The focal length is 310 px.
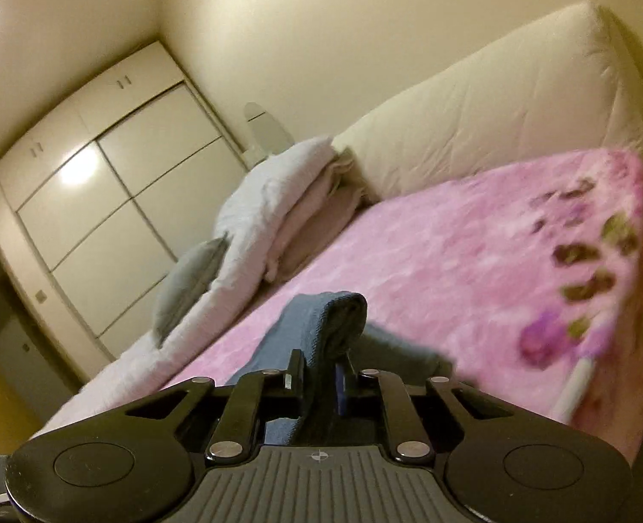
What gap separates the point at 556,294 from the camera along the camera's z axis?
0.241m

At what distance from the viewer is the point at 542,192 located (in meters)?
0.400

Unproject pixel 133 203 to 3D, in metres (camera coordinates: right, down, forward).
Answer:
(-1.311, -0.425, 1.948)

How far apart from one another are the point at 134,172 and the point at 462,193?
2.131 m

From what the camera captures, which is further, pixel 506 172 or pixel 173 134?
pixel 173 134

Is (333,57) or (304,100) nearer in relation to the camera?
(333,57)

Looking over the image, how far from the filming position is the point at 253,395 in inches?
3.05

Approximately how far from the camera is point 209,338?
2.800ft

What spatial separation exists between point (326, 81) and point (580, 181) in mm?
1123

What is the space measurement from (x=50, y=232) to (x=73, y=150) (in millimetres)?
614

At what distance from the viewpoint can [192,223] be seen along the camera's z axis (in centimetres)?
213.2

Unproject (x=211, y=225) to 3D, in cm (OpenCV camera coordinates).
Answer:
(-78.2, -26.1, 217.9)

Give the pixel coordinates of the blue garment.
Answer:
(320,323)

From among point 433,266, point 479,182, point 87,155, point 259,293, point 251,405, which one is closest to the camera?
point 251,405

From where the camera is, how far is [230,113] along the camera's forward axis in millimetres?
1984

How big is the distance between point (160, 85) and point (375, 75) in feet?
5.912

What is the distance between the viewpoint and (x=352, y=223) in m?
1.024

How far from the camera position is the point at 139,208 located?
6.456 feet
